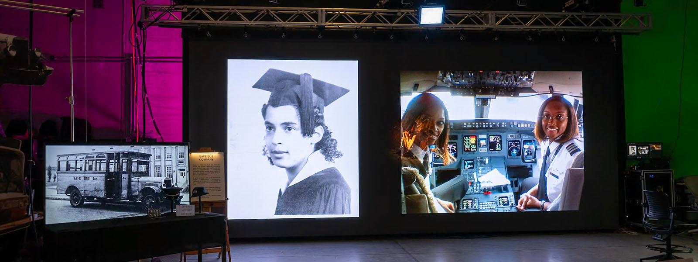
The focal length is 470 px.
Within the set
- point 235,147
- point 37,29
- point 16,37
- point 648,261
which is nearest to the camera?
point 16,37

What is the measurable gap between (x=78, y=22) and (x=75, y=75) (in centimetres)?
92

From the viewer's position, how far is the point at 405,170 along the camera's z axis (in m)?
6.95

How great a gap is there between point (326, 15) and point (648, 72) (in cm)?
537

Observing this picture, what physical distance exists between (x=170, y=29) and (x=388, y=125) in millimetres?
4335

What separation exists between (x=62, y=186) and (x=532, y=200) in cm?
613

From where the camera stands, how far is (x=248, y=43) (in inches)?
271

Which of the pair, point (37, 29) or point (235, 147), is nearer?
point (235, 147)

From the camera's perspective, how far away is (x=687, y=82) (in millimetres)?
7562

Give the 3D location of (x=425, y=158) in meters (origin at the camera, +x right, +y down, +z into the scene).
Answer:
(1.13, 0.40, 6.96)

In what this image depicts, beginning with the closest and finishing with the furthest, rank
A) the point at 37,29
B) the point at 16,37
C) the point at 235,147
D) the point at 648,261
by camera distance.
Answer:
1. the point at 16,37
2. the point at 648,261
3. the point at 235,147
4. the point at 37,29

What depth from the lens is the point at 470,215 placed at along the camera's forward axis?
23.3 feet

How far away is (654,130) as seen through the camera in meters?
7.75

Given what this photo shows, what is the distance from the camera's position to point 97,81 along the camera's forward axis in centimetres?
812

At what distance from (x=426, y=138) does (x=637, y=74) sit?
3842mm

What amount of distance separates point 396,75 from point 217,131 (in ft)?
9.04

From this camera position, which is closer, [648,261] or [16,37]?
[16,37]

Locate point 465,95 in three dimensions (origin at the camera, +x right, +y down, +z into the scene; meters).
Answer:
(1.76, -0.54, 7.08)

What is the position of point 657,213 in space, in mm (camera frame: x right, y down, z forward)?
(3623, 967, 5527)

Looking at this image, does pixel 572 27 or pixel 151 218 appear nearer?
pixel 151 218

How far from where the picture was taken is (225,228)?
4.54 meters

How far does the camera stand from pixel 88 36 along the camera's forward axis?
319 inches

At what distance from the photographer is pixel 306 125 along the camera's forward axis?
679 centimetres
